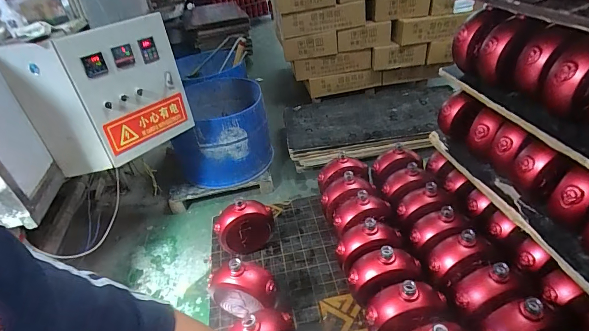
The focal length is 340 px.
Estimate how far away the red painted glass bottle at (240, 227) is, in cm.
83.1
